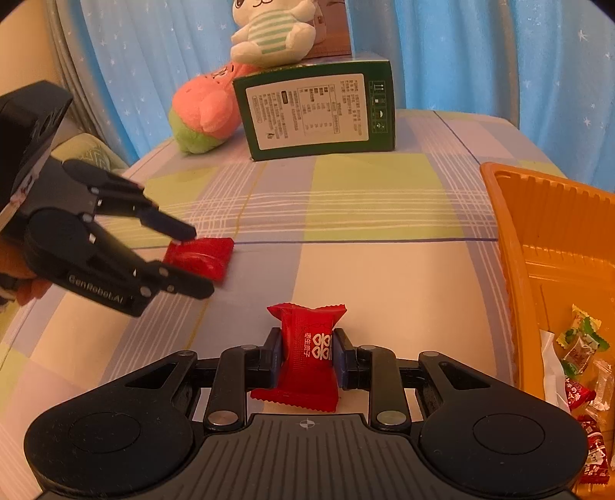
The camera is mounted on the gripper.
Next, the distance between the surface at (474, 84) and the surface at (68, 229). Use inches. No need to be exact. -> About 29 in.
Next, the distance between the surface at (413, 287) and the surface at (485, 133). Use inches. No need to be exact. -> About 15 in.
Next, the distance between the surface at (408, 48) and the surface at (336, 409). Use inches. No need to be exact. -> About 27 in.
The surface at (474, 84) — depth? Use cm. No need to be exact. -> Around 47 cm.
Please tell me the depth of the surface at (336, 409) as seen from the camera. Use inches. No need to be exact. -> It's 5 in away.
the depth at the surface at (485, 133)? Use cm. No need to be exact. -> Looks like 39 cm.
